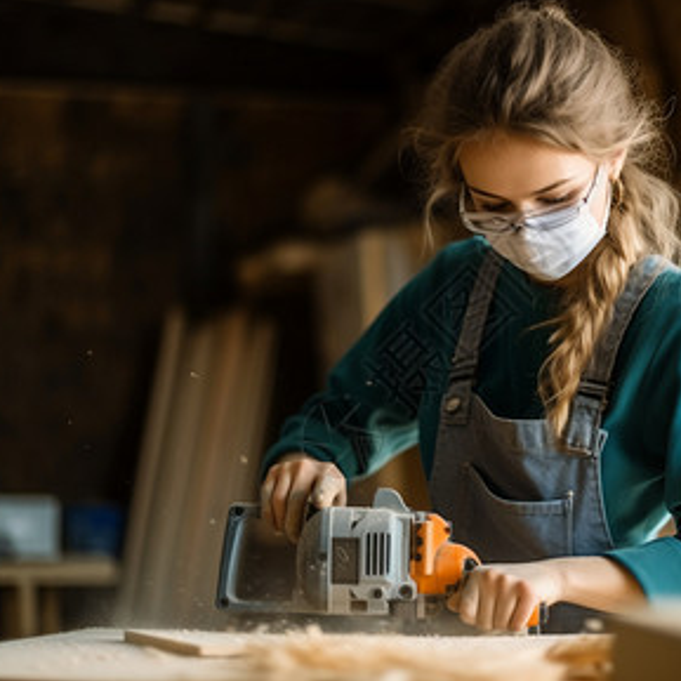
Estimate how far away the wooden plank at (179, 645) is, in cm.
164.7
